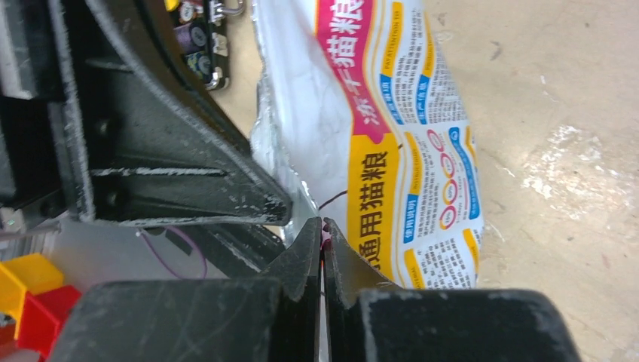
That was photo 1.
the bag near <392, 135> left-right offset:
Right by 4.1 cm.
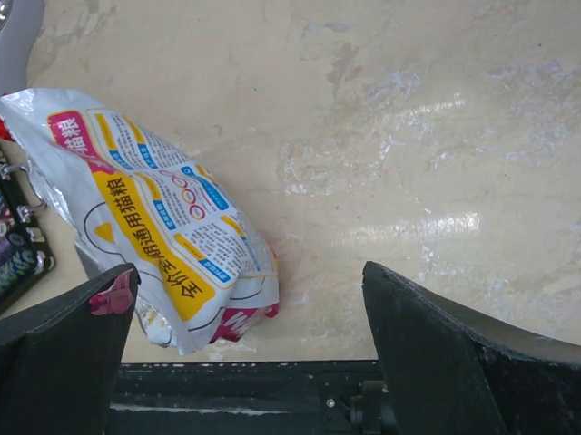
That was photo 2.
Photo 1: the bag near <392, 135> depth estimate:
19.0 cm.
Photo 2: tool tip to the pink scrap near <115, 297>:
4.8 cm.
